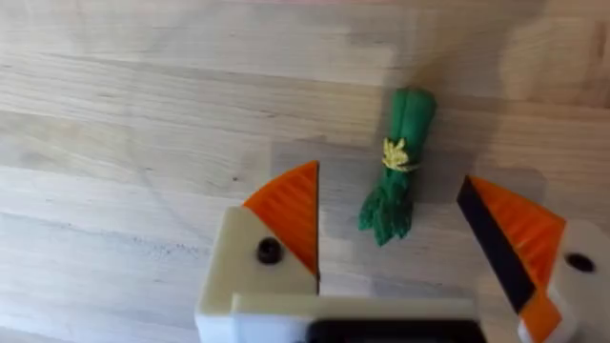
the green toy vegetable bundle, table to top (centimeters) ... 2.6
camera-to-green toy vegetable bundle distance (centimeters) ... 21.7
